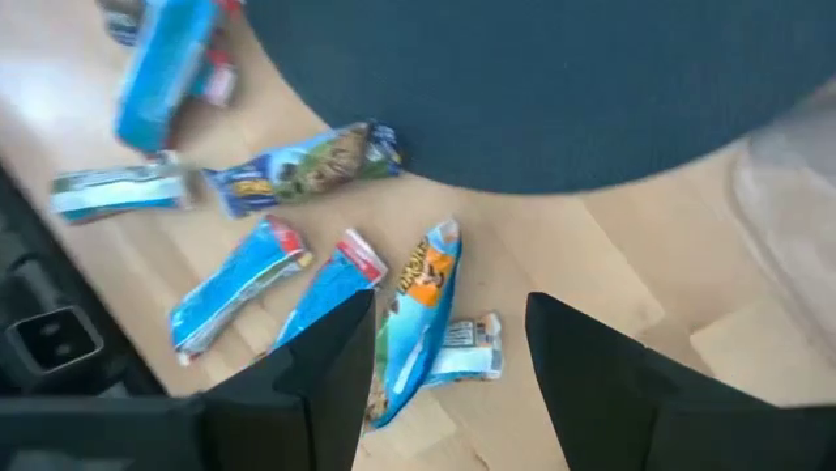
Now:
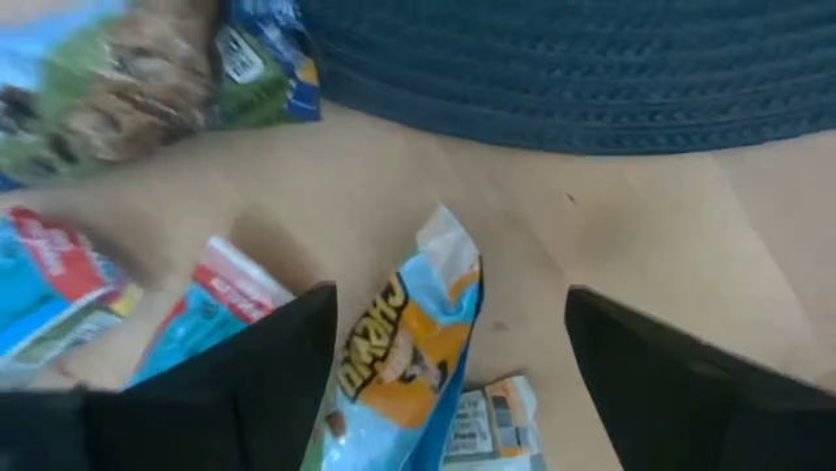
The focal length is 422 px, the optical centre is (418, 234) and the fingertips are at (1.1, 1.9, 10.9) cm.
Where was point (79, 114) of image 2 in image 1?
[310, 173]
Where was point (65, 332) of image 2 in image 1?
[278, 270]
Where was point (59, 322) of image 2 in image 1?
[276, 265]
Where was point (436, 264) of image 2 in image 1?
[441, 231]
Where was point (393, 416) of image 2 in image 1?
[420, 300]
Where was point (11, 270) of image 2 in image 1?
[265, 239]
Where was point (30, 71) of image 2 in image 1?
[296, 157]
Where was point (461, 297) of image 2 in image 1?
[449, 243]
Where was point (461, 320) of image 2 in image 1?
[449, 253]
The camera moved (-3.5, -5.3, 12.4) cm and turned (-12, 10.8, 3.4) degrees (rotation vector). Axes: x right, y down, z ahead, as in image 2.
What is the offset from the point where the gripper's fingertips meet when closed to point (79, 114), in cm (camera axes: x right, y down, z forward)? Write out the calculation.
Match in image 1: (310, 173)
Lens distortion: small
Without the rotation = (310, 173) rotated by (12, -10.8, -3.4) degrees = (204, 80)
Disparity in x = 204 - 79 = 125 px
Pixels from centre = 204 - 418 = -214 px
Depth = (focal length * move right - pixels from centre * move ahead) / disparity = (422 * (-3.5) - (-214) * 12.4) / 125 = (-1477 - (-2653.6)) / 125 = 1176.6 / 125 = 9.4 cm
Right of the camera = (x - centre x) * depth / focal length = (79 - 418) * 9.4 / 422 = -7.6 cm
Down from the camera = (y - centre y) * depth / focal length = (114 - 234) * 9.4 / 422 = -2.7 cm
From the fingertips = (right, down, depth) - fingertips = (-7.6, -2.7, 9.4) - (1.1, 1.9, 10.9) = (-8.7, -4.6, -1.5) cm
Would the fingertips close on that exact spot? no
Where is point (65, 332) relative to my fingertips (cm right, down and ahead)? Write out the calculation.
Match in image 1: (278, 270)
Lens distortion: small
Without the rotation = (278, 270) rotated by (12, -10.8, -3.4) degrees = (182, 192)
Disparity in y = 192 - 332 = -140 px
Pixels from centre = 192 - 234 = -42 px
Depth = (focal length * move down - pixels from centre * move ahead) / disparity = (422 * (-5.3) - (-42) * 12.4) / (-140) = (-2236.6 - (-520.8)) / (-140) = -1715.8 / (-140) = 12.3 cm
Right of the camera = (x - centre x) * depth / focal length = (65 - 418) * 12.3 / 422 = -10.3 cm
Down from the camera = (y - centre y) * depth / focal length = (332 - 234) * 12.3 / 422 = 2.9 cm
From the fingertips = (right, down, depth) - fingertips = (-10.3, 2.9, 12.3) - (1.1, 1.9, 10.9) = (-11.4, 1.0, 1.4) cm
Would the fingertips close on that exact spot? no
